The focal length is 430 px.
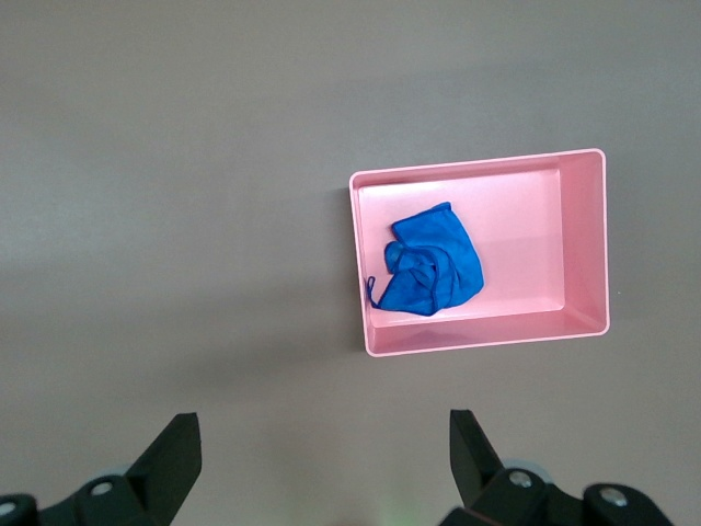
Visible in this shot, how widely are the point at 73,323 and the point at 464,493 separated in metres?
0.721

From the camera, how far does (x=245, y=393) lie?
680mm

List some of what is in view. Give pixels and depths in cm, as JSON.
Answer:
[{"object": "bin", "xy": [527, 230], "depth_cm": 63.5}, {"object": "rag", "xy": [433, 264], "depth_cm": 61.1}]

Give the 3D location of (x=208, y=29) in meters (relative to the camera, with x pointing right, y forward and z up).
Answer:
(-0.208, 0.604, 0.339)

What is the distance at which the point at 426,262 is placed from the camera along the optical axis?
61.2 centimetres

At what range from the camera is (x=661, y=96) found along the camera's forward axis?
23.84 inches

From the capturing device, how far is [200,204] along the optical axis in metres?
0.638

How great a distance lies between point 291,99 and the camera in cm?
61.5

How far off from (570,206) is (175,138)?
0.584 metres

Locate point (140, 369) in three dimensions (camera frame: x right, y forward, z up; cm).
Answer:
(-34.2, 67.7, -16.9)

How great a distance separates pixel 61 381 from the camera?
2.240 ft

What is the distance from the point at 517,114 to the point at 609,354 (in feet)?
1.306

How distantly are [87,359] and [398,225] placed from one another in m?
0.540

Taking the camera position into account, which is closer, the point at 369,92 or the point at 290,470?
the point at 369,92

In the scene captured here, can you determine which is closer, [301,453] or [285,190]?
[285,190]

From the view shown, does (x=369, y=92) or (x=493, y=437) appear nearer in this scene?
(x=369, y=92)

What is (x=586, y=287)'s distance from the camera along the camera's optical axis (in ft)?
1.925

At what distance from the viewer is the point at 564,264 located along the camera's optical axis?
2.099ft
